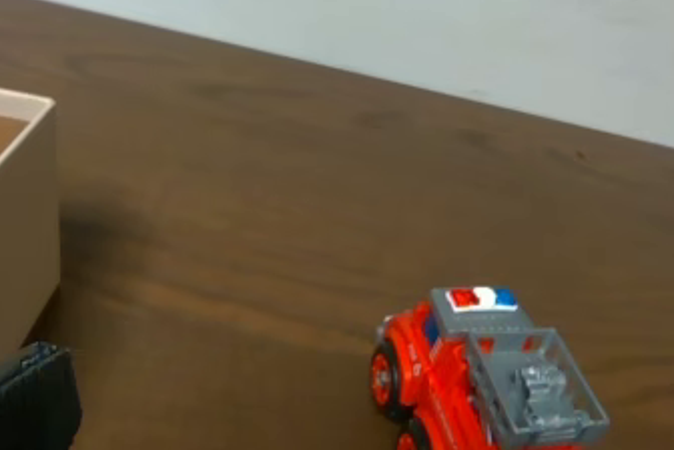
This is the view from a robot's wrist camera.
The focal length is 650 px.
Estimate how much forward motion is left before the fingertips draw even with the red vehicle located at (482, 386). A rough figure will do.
Something like 11 cm.

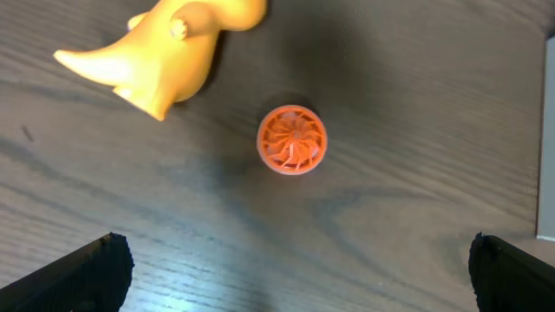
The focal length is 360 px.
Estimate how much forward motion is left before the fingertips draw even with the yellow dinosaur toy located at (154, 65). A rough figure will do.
Something like 15 cm.

